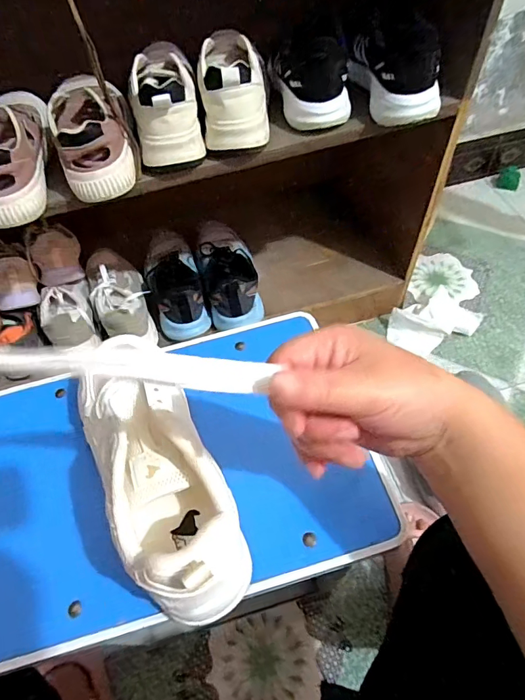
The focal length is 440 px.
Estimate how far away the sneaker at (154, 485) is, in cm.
32.9
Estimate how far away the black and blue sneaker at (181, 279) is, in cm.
88.4
